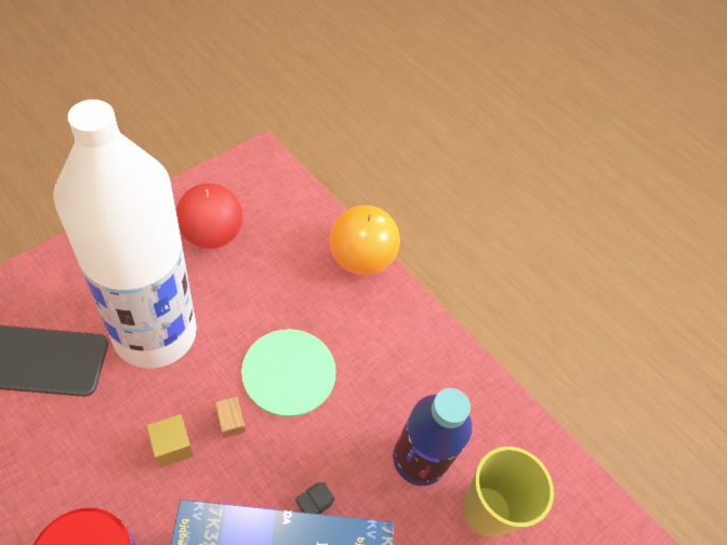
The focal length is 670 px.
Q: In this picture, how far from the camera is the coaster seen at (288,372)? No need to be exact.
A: 697 millimetres
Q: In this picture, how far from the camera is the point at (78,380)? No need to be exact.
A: 660 millimetres
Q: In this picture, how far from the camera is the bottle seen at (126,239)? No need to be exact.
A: 502 millimetres
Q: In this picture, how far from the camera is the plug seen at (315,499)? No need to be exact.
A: 620 millimetres
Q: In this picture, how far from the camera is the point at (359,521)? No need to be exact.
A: 524 millimetres
